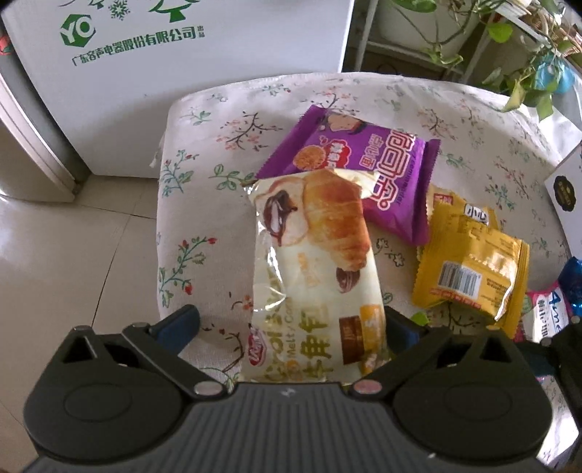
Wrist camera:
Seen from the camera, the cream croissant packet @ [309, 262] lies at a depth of 113 millimeters.
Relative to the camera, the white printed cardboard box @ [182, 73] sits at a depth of 268 millimeters.
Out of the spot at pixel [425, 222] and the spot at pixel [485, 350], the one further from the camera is the spot at pixel [425, 222].
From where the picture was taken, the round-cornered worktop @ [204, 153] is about 200 millimeters away.
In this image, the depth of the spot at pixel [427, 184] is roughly 152 millimeters.
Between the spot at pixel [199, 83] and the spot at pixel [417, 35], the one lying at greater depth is the spot at pixel [417, 35].
